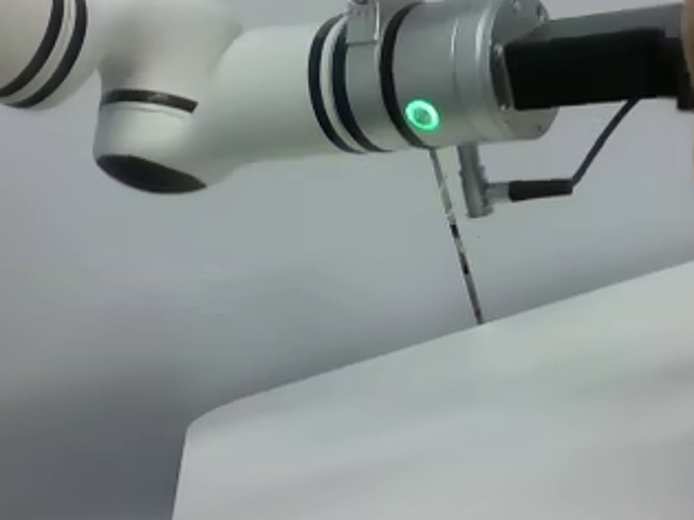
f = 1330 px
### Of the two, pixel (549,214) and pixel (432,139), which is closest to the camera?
pixel (432,139)

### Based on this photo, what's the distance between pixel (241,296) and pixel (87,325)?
9.6 centimeters

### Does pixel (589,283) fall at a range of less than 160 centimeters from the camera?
yes

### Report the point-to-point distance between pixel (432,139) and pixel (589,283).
32.2 centimeters

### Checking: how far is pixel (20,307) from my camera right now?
82.4 centimeters

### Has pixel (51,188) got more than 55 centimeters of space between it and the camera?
yes

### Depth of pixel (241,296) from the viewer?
82.8 centimeters

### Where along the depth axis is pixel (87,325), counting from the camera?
82.8 centimeters

